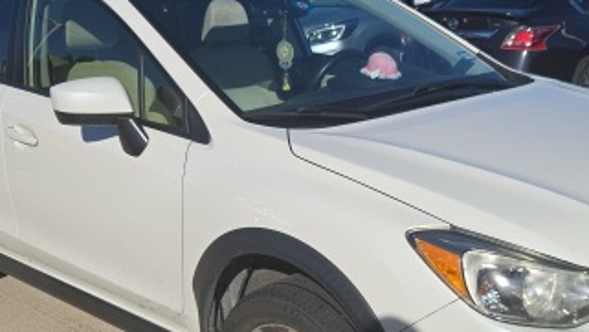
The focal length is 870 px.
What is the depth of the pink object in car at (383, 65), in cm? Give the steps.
Opposite edges: (360, 69), (399, 69)
Physical span ≈ 15.4 cm
Span in pixels = 399 - 360 = 39 px
Distance = focal length * physical span / span in pixels = 870 * 15.4 / 39 = 343.5 cm
